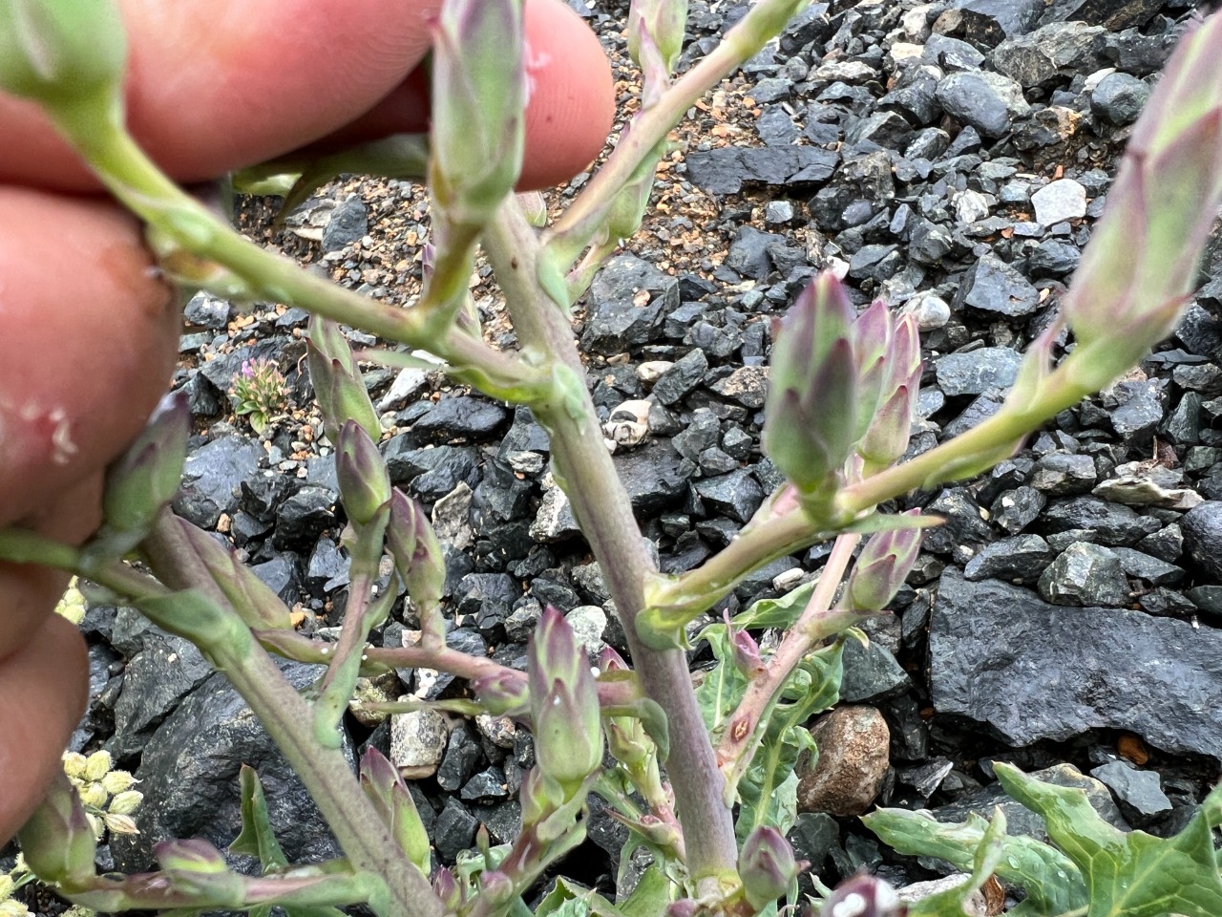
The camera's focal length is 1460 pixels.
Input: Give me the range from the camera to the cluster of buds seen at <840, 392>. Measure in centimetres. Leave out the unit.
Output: 17
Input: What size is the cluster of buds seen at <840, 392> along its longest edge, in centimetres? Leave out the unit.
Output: 3
